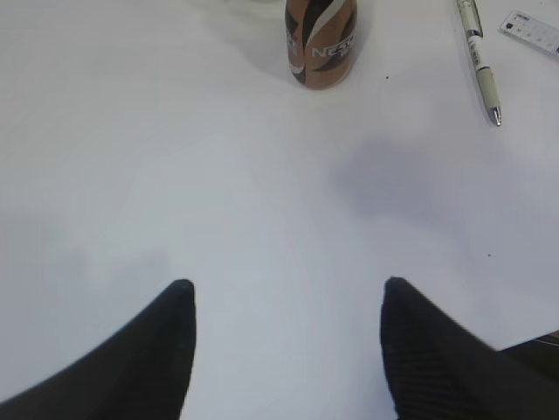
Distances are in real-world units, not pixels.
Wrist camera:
direct distance point column 211, row 257–point column 314, row 74 = 7 inches
which nearer point column 100, row 353 vs point column 142, row 206 = point column 100, row 353
point column 314, row 74 depth (from camera) = 14 inches
point column 376, row 254 / point column 287, row 178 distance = 4 inches
